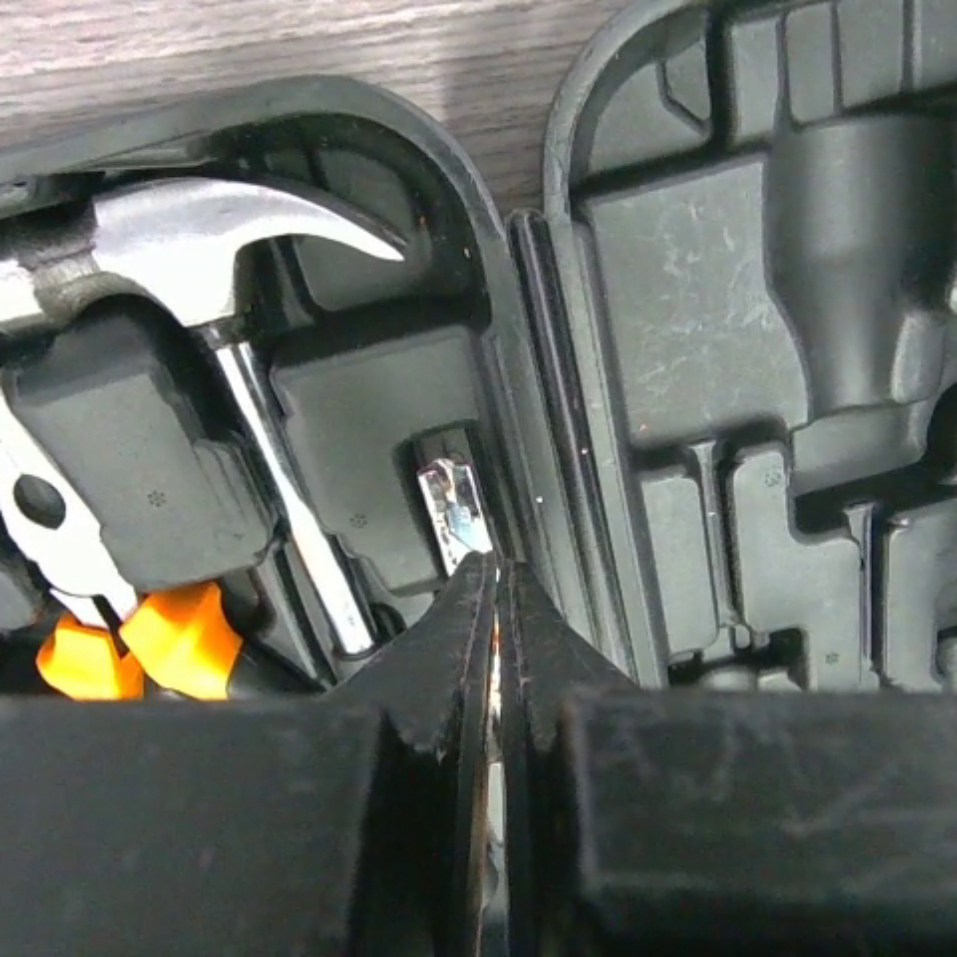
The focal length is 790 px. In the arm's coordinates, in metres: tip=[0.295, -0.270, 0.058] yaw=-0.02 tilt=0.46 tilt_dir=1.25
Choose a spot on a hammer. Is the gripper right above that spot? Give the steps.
Hammer: at (160, 240)
Going straight down, the gripper lands at: (483, 532)
Error right in the picture ≈ -0.055 m
Error up in the picture ≈ 0.059 m
Picture right, in the arm's axes = (cos(yaw), sin(yaw)) = (cos(-0.02), sin(-0.02)) = (1.000, -0.020)
Picture up, in the arm's axes = (-sin(yaw), cos(yaw)) = (0.020, 1.000)
Move = error right · picture right + error up · picture up = -0.055 · (1.000, -0.020) + 0.059 · (0.020, 1.000) = (-0.054, 0.060) m
Target = tip + move = (0.295, -0.270) + (-0.054, 0.060) = (0.241, -0.210) m
Distance to move = √((-0.054)² + 0.060²) = 0.081 m
Lined up (within 0.02 m)? 0.081 ≥ 0.02, so no
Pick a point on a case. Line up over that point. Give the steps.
Case: at (790, 393)
Going straight down, the gripper lands at: (483, 532)
Error right in the picture ≈ 0.069 m
Error up in the picture ≈ 0.025 m
Picture right, in the arm's axes = (cos(yaw), sin(yaw)) = (cos(-0.02), sin(-0.02)) = (1.000, -0.020)
Picture up, in the arm's axes = (-sin(yaw), cos(yaw)) = (0.020, 1.000)
Move = error right · picture right + error up · picture up = 0.069 · (1.000, -0.020) + 0.025 · (0.020, 1.000) = (0.070, 0.024) m
Target = tip + move = (0.295, -0.270) + (0.070, 0.024) = (0.365, -0.246) m
Distance to move = √(0.070² + 0.024²) = 0.074 m
Lined up to begin with (within 0.02 m)? 0.074 ≥ 0.02, so no
